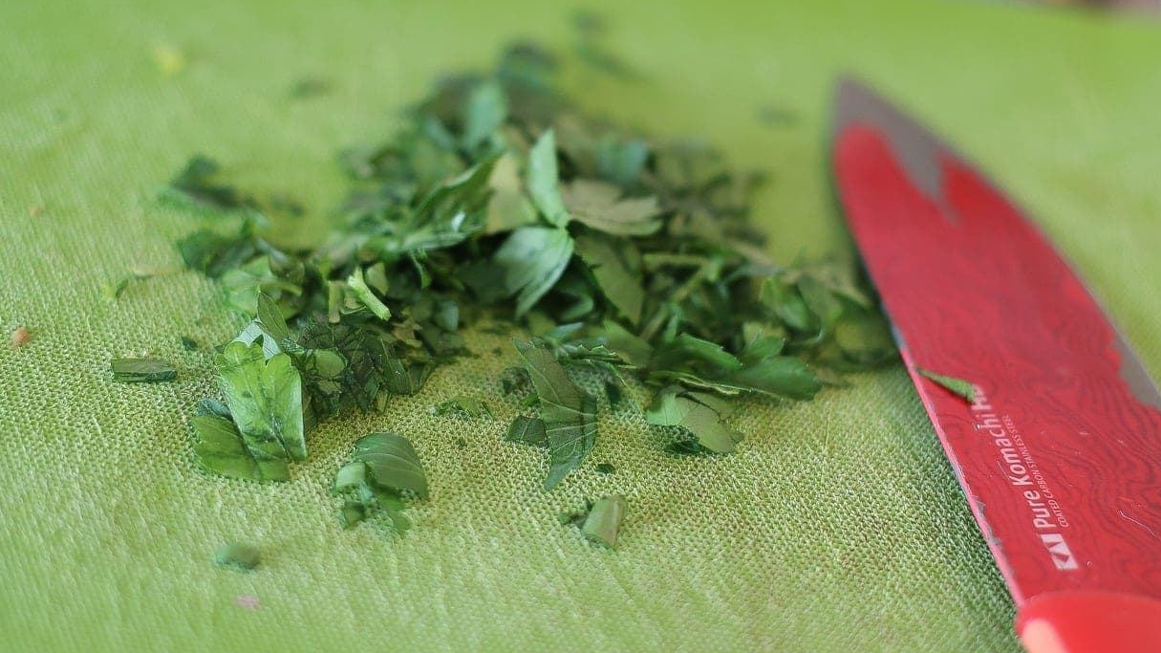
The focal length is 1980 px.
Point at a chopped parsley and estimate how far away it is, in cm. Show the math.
Pixel: (521, 269)
Edge pixels: (185, 264), (856, 279)
Span in pixels = √((856 - 185)² + (279 - 264)²) = 671 px
Actual span ≈ 16.4 cm
Depth = focal length · actual span / span in pixels = 1980 · 16.4 / 671 = 48.4 cm
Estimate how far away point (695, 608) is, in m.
0.439
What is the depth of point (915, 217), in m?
0.514
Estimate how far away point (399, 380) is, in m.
0.468
